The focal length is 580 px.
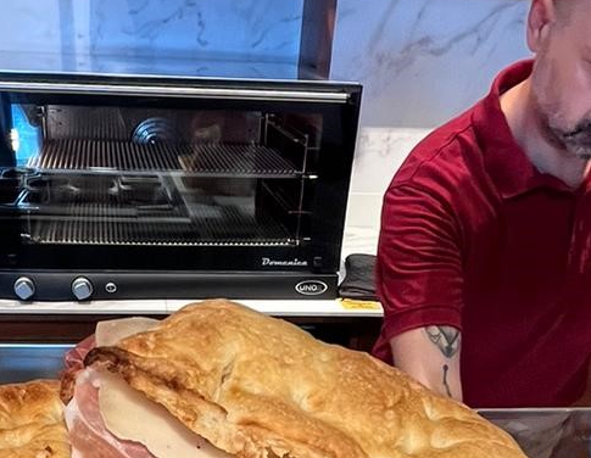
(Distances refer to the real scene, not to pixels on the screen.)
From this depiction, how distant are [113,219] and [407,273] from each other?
0.82 metres

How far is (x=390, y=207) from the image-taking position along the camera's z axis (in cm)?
109

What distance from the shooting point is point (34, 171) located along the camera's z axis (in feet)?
4.46

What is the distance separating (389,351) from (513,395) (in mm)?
266

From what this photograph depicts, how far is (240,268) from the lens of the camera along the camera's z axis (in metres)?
1.55

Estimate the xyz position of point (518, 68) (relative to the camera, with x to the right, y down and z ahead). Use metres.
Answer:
(0.42, -0.32, 1.15)

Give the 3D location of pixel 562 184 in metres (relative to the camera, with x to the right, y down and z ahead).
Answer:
(0.45, -0.09, 1.09)

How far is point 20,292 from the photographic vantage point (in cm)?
140

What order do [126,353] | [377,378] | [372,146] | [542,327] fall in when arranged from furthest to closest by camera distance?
1. [372,146]
2. [542,327]
3. [377,378]
4. [126,353]

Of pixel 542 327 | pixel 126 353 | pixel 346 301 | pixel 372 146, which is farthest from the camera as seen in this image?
pixel 372 146

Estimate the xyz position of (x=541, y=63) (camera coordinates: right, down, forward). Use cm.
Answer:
(38, -27, 94)

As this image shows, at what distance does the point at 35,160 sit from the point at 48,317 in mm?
392

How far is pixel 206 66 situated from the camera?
5.18ft

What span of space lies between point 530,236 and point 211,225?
30.6 inches

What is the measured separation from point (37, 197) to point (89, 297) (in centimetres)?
29

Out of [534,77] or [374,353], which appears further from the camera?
[374,353]

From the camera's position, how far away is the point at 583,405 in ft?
5.43

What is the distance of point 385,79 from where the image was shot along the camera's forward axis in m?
1.98

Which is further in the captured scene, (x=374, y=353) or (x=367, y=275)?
(x=367, y=275)

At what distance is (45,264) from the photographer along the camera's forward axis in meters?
1.42

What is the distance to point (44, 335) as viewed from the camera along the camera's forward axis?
147 cm

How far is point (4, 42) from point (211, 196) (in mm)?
895

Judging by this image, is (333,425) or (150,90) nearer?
(333,425)
